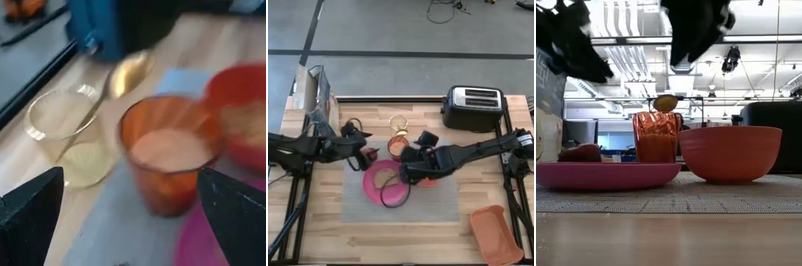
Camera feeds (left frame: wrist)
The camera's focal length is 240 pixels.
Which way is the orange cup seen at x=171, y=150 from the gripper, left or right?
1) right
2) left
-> 1) right
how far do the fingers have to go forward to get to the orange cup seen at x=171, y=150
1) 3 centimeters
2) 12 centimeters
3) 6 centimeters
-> 2) 12 centimeters
